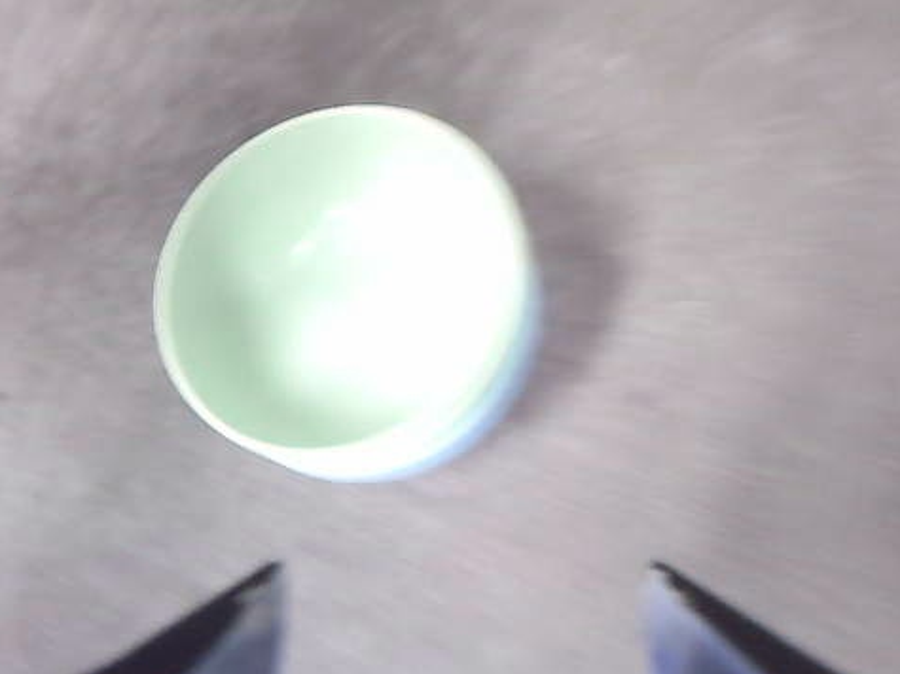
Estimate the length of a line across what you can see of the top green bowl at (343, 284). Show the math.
Real size ≈ 14.8 cm
Edges: (345, 106), (345, 481)
Size in pixels = 481 - 106 = 375 px
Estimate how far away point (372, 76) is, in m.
0.435
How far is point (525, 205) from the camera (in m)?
0.400
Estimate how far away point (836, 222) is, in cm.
37.0
